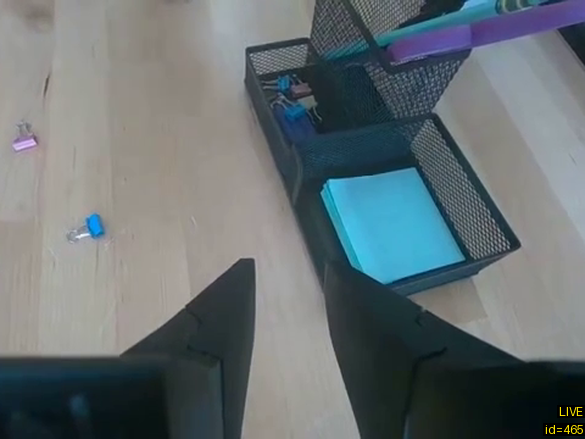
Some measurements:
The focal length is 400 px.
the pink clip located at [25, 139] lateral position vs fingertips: left by 18.4 cm
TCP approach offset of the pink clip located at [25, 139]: 20.0 cm
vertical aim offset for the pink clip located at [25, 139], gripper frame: up by 0.8 cm
